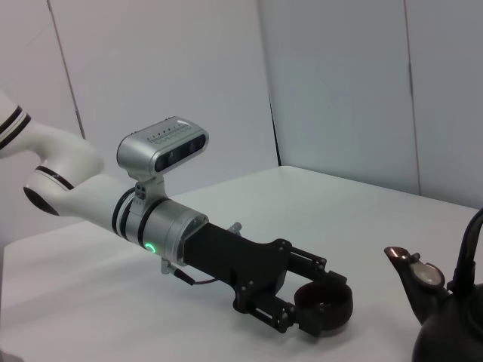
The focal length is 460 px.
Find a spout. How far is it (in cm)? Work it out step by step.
Location: (423, 280)
Opposite edges: (403, 286), (438, 269)
Size in the image = √((438 - 403)² + (286 - 269)²) = 39 px
True size ≈ 2.6 cm
Depth = focal length × true size / size in the image = 460 × 2.6 / 39 = 30.7 cm
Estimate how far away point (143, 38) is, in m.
0.87
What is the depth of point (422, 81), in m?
0.67
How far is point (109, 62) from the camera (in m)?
0.85
